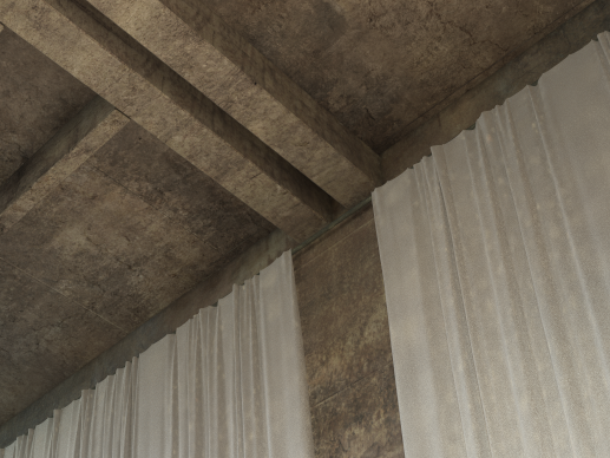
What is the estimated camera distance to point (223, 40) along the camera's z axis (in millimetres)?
9680

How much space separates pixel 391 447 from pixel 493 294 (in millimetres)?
1539

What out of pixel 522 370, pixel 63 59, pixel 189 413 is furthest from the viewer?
pixel 189 413

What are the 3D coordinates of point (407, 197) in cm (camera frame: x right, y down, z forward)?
(97, -28, 1011)

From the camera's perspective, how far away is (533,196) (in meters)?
8.98

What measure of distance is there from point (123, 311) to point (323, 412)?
154 inches

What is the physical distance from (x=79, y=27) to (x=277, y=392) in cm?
377

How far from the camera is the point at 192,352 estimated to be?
11292mm

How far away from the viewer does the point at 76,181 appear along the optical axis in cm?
1112

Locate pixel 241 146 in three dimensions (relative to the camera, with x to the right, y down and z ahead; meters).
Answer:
(-0.63, -0.79, 10.38)

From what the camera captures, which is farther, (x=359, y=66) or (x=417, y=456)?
(x=359, y=66)

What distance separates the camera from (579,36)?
991 centimetres

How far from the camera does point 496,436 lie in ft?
25.6

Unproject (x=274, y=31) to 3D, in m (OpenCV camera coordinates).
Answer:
(-0.30, -1.81, 10.02)

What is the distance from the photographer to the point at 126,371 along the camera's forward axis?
12065mm

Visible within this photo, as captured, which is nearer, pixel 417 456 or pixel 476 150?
pixel 417 456

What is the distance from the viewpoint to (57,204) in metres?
11.3

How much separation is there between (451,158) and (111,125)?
10.5ft

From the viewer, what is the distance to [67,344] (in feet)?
42.5

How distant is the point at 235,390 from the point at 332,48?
3.42 m

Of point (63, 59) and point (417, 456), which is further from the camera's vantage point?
point (63, 59)

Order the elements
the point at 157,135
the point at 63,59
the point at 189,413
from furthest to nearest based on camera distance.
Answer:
the point at 189,413 > the point at 157,135 > the point at 63,59

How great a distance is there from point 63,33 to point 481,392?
15.5ft
